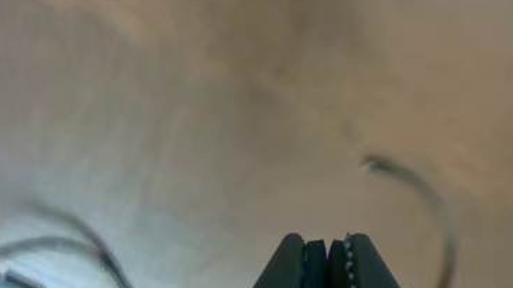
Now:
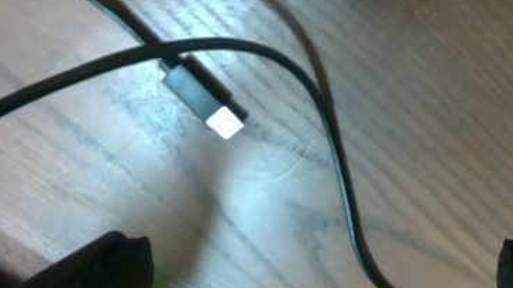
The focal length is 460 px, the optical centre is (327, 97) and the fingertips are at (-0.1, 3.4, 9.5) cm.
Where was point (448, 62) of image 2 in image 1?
[183, 216]
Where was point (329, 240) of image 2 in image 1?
out of view
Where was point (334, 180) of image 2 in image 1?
out of view
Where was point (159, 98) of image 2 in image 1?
out of view
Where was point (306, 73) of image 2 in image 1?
[89, 245]
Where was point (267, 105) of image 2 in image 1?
[71, 283]
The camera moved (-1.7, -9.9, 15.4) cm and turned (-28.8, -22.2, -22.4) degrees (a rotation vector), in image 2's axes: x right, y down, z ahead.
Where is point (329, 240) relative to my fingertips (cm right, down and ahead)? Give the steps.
Same point in image 1: out of view, so can't triangulate
Depth by eye ≈ 23.9 cm
Right of the camera = (x - centre x) * depth / focal length = (329 - 327) * 23.9 / 460 = 0.1 cm
Down from the camera = (y - centre y) * depth / focal length = (240 - 97) * 23.9 / 460 = 7.4 cm
Offset = (right, down, depth) - fingertips = (0.1, 7.4, 23.9) - (-0.1, 3.4, 9.5) = (0.2, 4.0, 14.4) cm
Between the fingers? no
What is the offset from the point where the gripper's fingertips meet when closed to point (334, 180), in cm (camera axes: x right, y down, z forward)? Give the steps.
Same point in image 1: out of view, so can't triangulate
Depth by eye ≈ 22.3 cm
Right of the camera = (x - centre x) * depth / focal length = (334 - 327) * 22.3 / 460 = 0.3 cm
Down from the camera = (y - centre y) * depth / focal length = (180 - 97) * 22.3 / 460 = 4.0 cm
Offset = (right, down, depth) - fingertips = (0.3, 4.0, 22.3) - (-0.1, 3.4, 9.5) = (0.4, 0.6, 12.8) cm
Between the fingers? no
